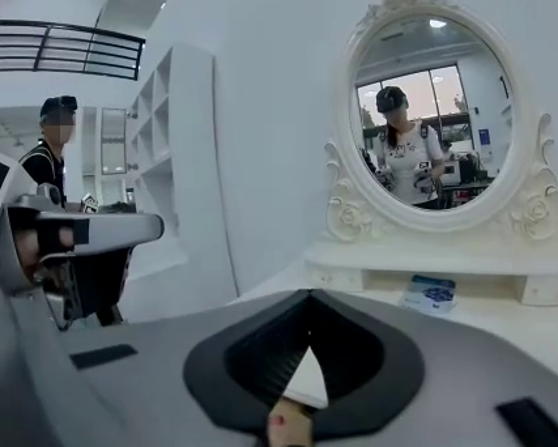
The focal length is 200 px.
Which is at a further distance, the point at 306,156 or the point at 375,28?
the point at 306,156

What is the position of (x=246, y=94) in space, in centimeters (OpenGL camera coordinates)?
(-16.7, 58.1, -79.0)

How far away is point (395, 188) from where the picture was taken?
47.9 cm

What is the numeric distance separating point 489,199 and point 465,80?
1.038 feet

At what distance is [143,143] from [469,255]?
184.2 cm

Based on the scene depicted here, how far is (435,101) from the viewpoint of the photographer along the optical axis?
0.36 meters

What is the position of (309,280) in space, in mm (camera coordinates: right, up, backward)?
(86, -169, -577)

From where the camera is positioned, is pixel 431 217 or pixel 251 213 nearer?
pixel 431 217

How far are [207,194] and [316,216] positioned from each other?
604 millimetres

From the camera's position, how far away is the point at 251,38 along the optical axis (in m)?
0.69

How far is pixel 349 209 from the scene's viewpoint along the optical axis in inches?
21.57

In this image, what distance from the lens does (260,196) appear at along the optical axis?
0.86 m

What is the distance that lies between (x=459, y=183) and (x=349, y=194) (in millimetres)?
305

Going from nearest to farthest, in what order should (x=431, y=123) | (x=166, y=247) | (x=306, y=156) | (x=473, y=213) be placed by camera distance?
(x=473, y=213) < (x=431, y=123) < (x=306, y=156) < (x=166, y=247)

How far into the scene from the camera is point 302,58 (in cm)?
56.4

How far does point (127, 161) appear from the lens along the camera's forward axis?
1.42 m

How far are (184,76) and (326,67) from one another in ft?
2.46

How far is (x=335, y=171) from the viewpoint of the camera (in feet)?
1.84

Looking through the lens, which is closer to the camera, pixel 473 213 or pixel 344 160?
pixel 473 213

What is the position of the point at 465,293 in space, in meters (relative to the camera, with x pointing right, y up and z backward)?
(0.427, -0.186, -0.341)

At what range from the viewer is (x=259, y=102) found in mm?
748

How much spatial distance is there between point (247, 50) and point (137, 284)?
1163 millimetres

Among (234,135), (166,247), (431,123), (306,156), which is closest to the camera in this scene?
(431,123)
